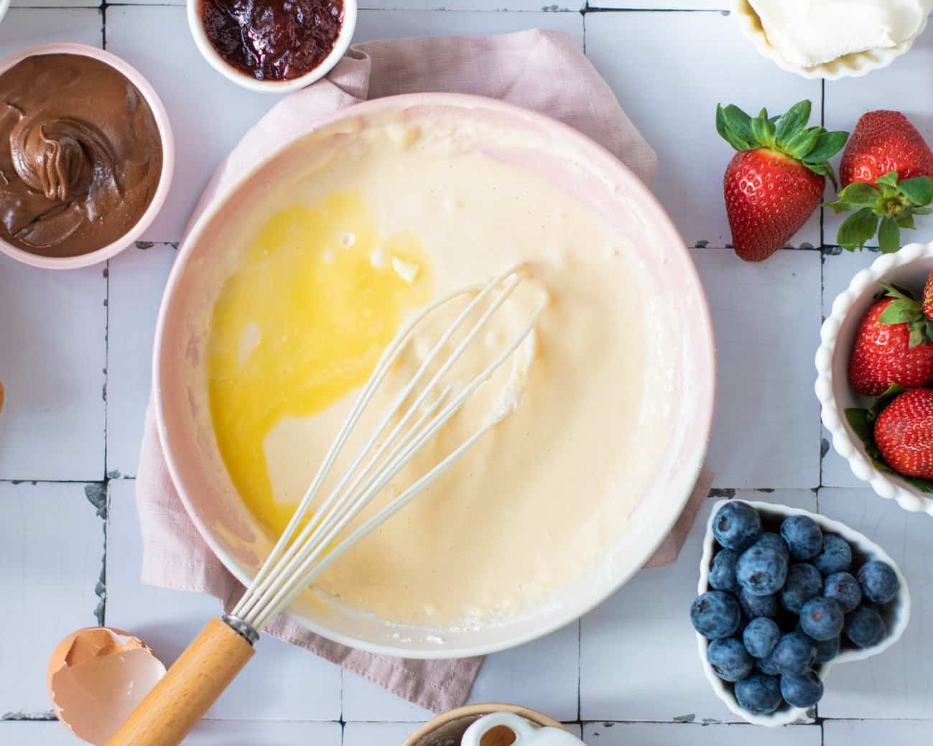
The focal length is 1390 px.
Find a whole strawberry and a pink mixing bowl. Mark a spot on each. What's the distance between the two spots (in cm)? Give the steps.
Whole strawberry: pixel (773, 175), depth ≈ 53.0 cm
Pink mixing bowl: pixel (564, 172), depth ≈ 54.3 cm
Gap across the image ≈ 7.9 cm
Depth gap = 54.3 − 53.0 = 1.3 cm
Straight-line distance = √(gap across the image² + depth gap²) = √(7.9² + 1.3²) = 8.0 cm
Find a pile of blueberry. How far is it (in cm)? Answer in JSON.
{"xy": [786, 606], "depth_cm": 52.2}
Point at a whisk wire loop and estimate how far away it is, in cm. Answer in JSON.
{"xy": [386, 454], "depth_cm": 54.2}
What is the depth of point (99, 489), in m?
0.570
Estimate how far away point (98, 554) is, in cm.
57.0
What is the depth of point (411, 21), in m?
0.563
